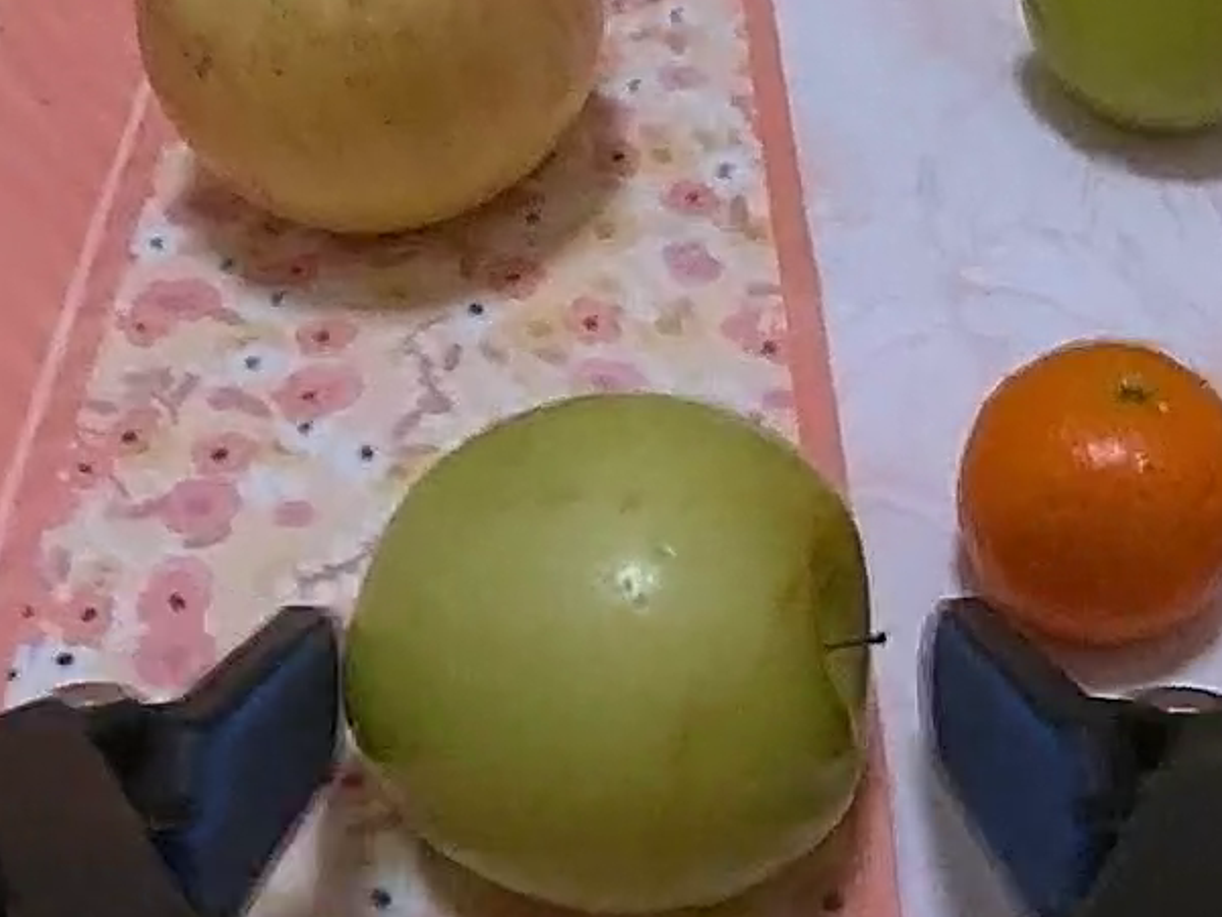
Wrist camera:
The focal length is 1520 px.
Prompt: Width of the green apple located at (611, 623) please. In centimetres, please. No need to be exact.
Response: Something like 5 cm.

